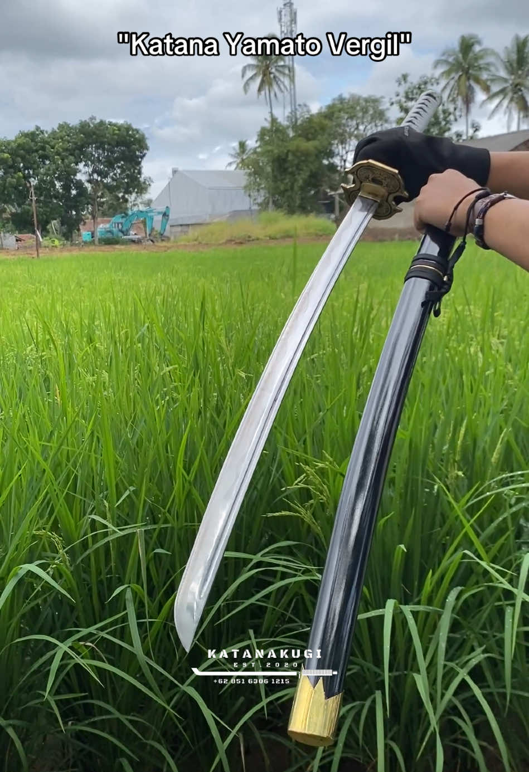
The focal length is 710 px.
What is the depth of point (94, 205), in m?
1.261
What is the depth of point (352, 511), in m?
0.774
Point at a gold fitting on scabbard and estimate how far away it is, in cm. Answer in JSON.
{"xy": [314, 714], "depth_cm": 72.6}
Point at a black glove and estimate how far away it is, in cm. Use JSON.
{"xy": [422, 157], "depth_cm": 89.3}
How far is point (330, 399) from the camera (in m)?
1.125
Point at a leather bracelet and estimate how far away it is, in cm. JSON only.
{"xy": [482, 216], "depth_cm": 78.8}
